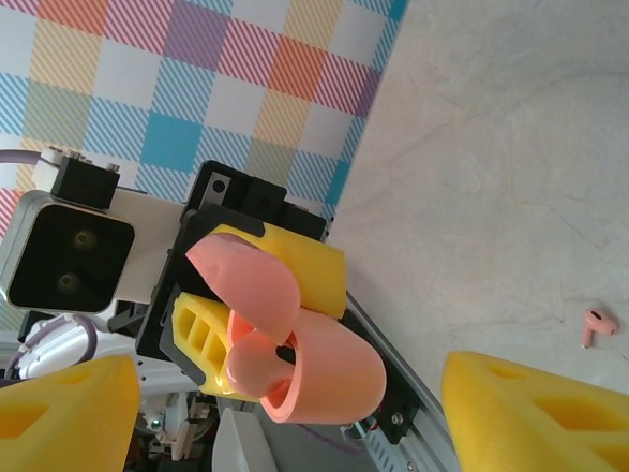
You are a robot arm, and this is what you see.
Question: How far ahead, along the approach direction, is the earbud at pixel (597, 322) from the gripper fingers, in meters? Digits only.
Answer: 0.181

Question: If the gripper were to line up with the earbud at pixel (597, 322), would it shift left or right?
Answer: right

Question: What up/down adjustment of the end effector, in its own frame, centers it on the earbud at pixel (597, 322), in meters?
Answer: 0.139 down

